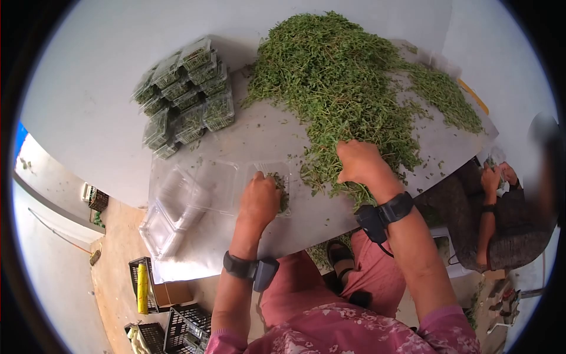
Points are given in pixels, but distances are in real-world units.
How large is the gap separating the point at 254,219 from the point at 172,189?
295mm

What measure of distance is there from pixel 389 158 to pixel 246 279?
0.403 meters

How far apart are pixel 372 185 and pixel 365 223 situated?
6.3 cm

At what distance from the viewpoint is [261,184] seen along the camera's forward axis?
13.39 inches

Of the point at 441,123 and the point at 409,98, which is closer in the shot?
the point at 441,123

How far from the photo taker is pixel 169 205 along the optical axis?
1.391 ft

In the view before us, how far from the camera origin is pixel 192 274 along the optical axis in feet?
1.219

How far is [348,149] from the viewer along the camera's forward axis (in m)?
0.318

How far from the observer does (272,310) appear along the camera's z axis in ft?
1.263

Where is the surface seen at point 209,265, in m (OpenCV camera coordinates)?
(-0.197, 0.203, 0.378)

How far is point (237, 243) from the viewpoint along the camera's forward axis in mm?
296

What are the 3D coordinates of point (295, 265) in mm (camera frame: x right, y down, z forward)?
(17, 240, 483)

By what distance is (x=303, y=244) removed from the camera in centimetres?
36.9

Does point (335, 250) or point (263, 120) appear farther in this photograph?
point (335, 250)

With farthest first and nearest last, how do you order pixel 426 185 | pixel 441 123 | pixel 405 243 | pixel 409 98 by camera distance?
1. pixel 409 98
2. pixel 441 123
3. pixel 426 185
4. pixel 405 243

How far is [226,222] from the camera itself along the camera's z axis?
1.391ft

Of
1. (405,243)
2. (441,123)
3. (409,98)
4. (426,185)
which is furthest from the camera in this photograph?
(409,98)

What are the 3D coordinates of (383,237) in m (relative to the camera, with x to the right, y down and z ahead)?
(0.158, 0.093, 0.266)

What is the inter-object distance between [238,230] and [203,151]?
0.336 metres

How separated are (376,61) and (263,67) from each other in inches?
18.53

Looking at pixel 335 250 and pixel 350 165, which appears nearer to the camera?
pixel 350 165

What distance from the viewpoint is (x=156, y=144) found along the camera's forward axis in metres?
0.478

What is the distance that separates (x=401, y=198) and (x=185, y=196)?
495 millimetres
